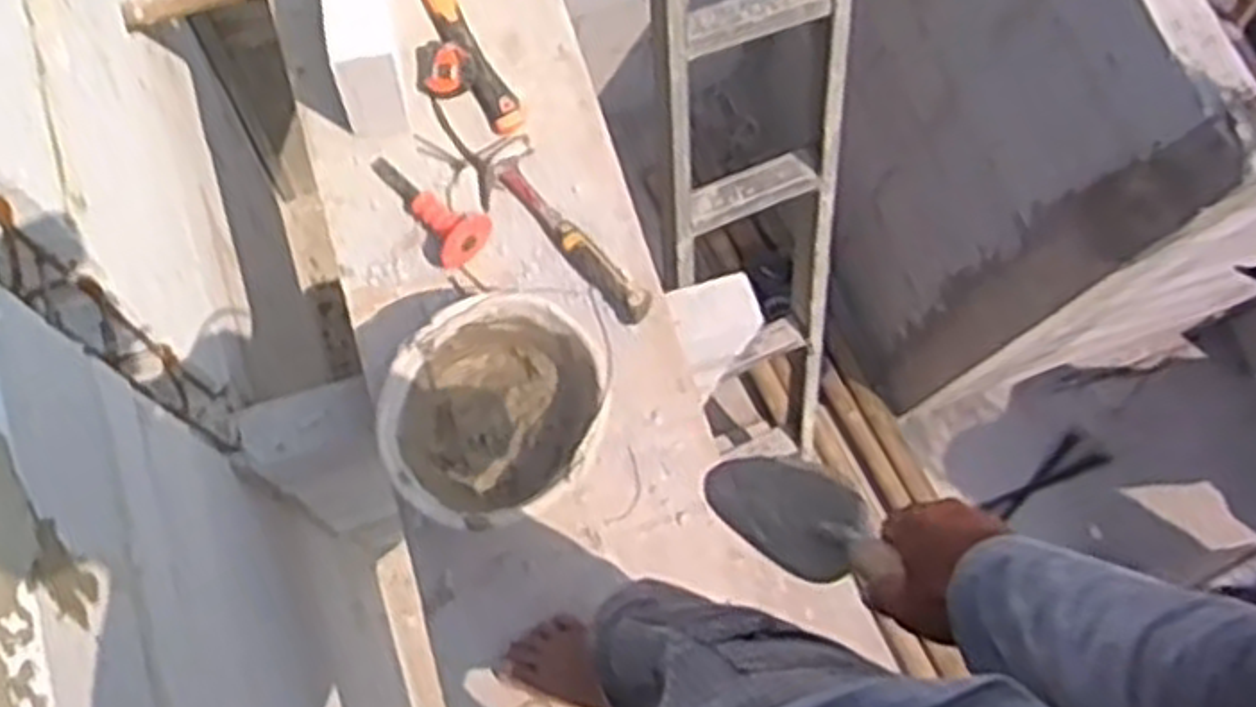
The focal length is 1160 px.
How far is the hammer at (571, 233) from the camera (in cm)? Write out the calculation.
Edges: (496, 146), (641, 321)
Real span across the line of sight ~ 28.2 cm
Apparent span = sqrt((641 - 496)**2 + (321 - 146)**2) = 227 px
Depth = focal length * real span / apparent span = 1160 * 28.2 / 227 = 144.1 cm
